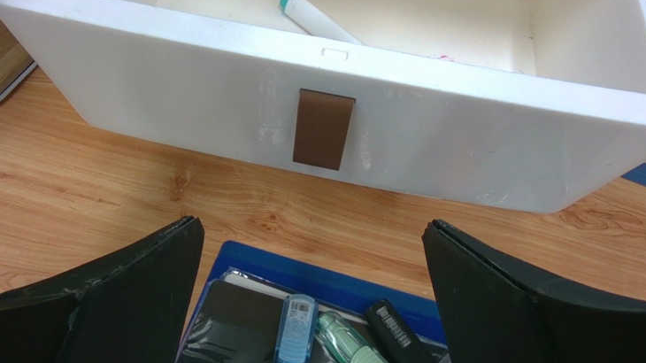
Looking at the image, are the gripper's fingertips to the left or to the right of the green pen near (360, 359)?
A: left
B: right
A: left
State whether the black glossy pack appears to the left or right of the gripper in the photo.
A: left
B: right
A: left
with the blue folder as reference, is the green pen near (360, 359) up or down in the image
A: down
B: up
A: down
